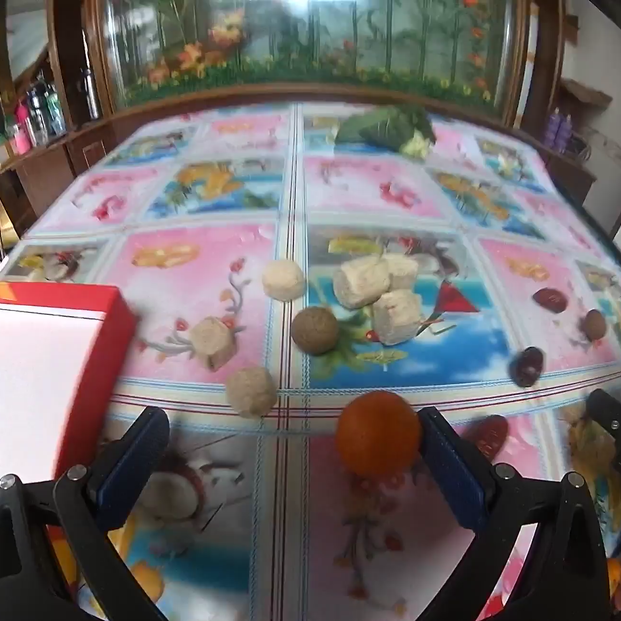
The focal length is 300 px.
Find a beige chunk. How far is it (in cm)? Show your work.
Position in the image: (397, 313)
Opposite edges: (395, 290), (398, 343)
Size in pixels = √((398 - 395)² + (343 - 290)²) = 53 px
True size ≈ 2.5 cm
Distance = focal length · true size / size in pixels = 300 · 2.5 / 53 = 14.2 cm
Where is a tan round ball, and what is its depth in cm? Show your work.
Position in the image: (315, 328)
Opposite edges: (314, 306), (314, 355)
Size in pixels = 355 - 306 = 49 px
True size ≈ 2.2 cm
Distance = focal length · true size / size in pixels = 300 · 2.2 / 49 = 13.5 cm
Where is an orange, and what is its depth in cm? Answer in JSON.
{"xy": [379, 432], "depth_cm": 9.0}
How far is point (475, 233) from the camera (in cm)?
20.9
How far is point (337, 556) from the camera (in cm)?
8.5
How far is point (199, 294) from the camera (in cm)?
16.6
